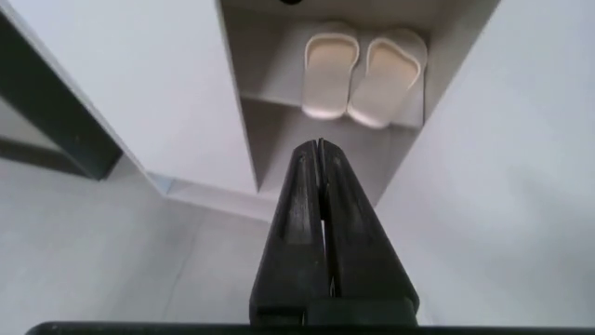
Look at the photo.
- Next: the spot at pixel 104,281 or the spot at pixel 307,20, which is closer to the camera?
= spot at pixel 307,20
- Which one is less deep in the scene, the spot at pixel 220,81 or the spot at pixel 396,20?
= spot at pixel 220,81
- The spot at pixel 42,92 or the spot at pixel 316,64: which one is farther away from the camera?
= spot at pixel 42,92
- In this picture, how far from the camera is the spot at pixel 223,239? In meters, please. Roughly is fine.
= 0.84
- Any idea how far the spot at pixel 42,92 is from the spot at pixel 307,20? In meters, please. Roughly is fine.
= 0.61
